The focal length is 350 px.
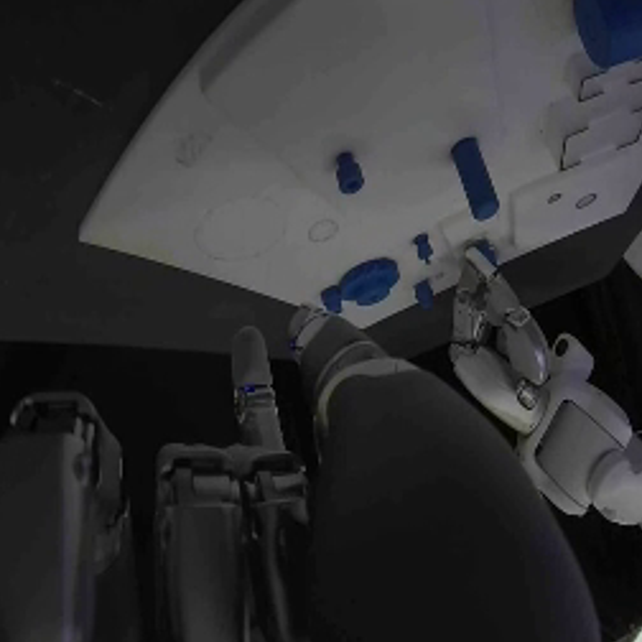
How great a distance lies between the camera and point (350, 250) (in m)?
0.30

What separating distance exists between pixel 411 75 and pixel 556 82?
106 mm

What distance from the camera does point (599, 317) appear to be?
3.650ft

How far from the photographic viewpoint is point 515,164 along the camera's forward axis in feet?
0.76

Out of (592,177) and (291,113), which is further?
(592,177)

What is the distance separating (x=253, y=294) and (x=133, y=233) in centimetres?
13.9

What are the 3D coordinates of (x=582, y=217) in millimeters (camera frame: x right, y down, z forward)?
(280, -105, 307)

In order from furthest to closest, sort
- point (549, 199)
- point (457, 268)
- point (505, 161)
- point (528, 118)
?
point (457, 268) → point (549, 199) → point (505, 161) → point (528, 118)

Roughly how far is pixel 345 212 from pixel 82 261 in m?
0.18

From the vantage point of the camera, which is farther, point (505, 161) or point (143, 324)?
point (143, 324)

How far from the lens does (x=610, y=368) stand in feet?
3.51

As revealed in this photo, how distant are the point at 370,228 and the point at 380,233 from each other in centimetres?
1.4

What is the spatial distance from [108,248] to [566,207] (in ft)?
1.28

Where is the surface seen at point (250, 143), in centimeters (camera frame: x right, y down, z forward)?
(-3.5, -7.4, 16.8)

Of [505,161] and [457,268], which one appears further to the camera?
[457,268]

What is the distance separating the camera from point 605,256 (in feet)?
1.51

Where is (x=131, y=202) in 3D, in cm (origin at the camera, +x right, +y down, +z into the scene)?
(-10.3, -5.6, 17.1)

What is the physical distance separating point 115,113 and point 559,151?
254mm

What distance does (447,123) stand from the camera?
16.9 centimetres

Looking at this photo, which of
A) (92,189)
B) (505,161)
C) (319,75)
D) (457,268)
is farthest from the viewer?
(457,268)

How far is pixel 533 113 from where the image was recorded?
185mm

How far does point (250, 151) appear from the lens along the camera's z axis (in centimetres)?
17.3

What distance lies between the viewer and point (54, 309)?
22.3cm
